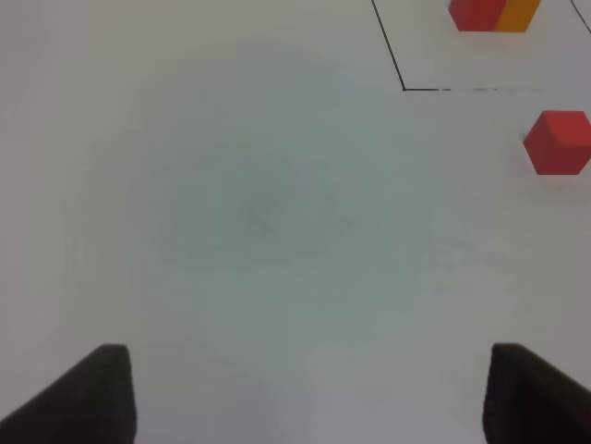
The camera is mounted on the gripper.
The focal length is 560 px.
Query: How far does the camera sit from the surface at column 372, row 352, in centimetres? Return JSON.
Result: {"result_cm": 37.9}
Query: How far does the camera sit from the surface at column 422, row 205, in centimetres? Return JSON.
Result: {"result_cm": 46.1}
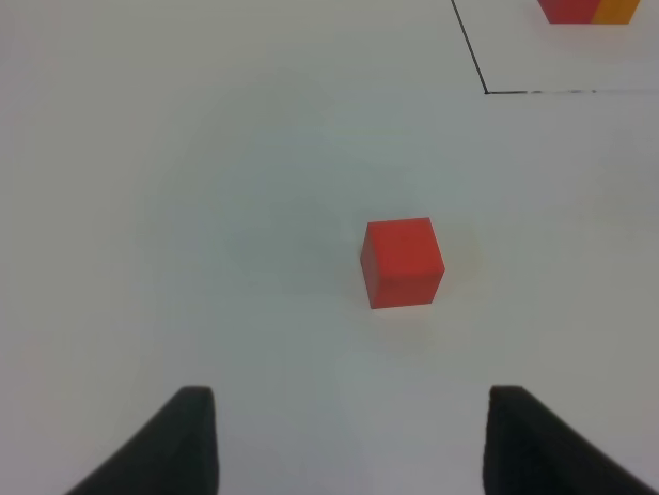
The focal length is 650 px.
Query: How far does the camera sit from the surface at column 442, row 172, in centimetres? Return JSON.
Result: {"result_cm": 48.6}
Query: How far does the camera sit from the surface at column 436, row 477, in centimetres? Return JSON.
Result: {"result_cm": 34.9}
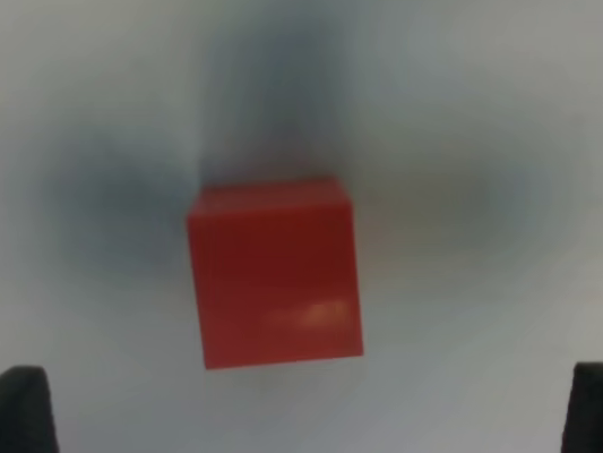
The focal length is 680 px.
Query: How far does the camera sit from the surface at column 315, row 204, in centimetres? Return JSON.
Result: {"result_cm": 16.1}
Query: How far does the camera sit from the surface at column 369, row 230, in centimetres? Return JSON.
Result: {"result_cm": 20.1}
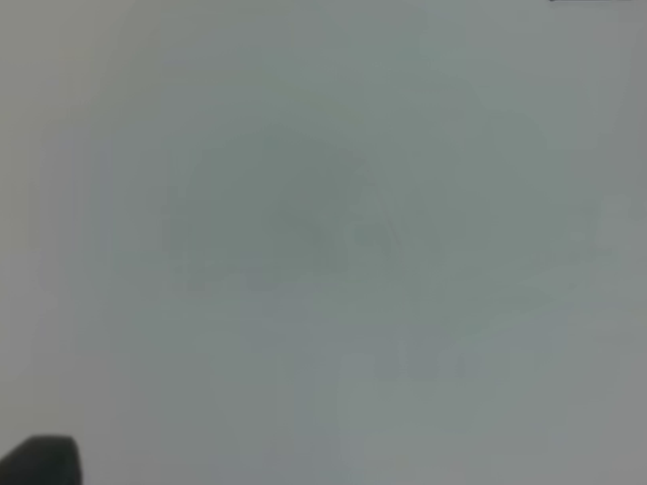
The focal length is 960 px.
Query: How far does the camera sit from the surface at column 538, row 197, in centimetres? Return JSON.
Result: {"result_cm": 45.4}
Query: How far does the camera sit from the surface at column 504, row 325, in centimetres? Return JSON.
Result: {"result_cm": 41.1}
